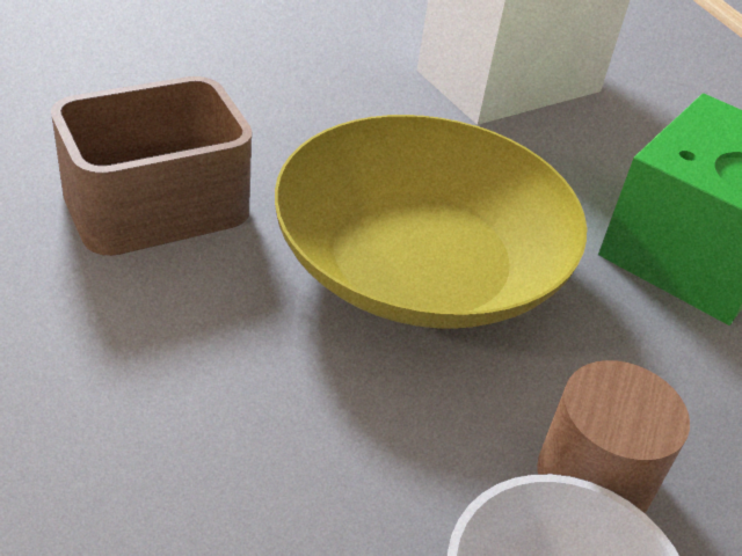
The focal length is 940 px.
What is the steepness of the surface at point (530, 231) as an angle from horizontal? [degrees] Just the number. 36
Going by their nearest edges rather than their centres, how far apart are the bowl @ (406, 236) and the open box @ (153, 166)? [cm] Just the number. 1.7
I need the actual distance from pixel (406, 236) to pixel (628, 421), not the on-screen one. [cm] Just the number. 15.4
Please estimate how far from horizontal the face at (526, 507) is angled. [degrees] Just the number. 65
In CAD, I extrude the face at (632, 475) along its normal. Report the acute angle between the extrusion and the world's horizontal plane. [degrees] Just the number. 0
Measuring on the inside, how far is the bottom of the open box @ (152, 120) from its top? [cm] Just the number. 4.4
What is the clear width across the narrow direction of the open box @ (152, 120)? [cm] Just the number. 5.4
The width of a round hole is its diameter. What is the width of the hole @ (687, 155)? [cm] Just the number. 0.8
